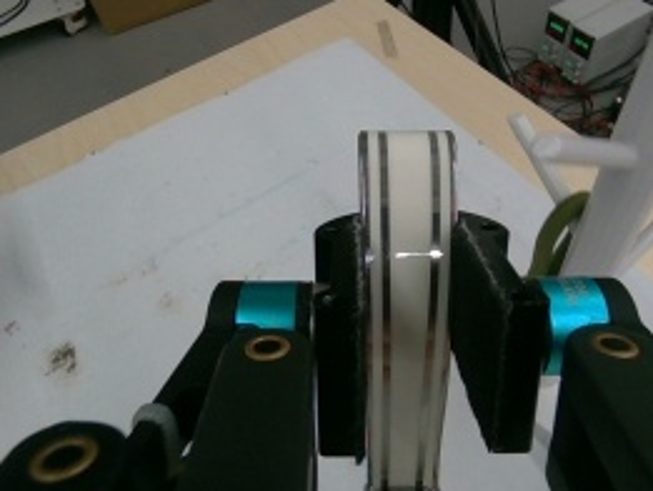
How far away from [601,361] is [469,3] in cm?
139.8

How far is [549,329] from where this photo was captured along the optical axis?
74 mm

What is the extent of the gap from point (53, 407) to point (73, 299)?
0.077 meters

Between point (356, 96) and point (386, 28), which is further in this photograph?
point (386, 28)

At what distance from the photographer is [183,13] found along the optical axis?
5.983 feet

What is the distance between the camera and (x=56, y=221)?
43.3 cm

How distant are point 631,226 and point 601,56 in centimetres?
135.5

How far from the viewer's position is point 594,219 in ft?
0.595

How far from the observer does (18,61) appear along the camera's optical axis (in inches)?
69.56

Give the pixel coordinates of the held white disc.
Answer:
[409, 316]

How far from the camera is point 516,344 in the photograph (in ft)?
0.238

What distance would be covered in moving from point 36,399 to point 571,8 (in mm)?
1428

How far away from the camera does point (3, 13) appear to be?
69.98 inches

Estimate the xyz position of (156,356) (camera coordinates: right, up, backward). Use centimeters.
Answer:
(-10.8, -7.1, -35.1)

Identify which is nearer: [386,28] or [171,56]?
[386,28]

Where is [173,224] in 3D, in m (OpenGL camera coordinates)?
(-0.115, 0.016, -0.415)

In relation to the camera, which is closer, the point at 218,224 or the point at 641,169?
the point at 641,169

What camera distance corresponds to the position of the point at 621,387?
0.060 meters
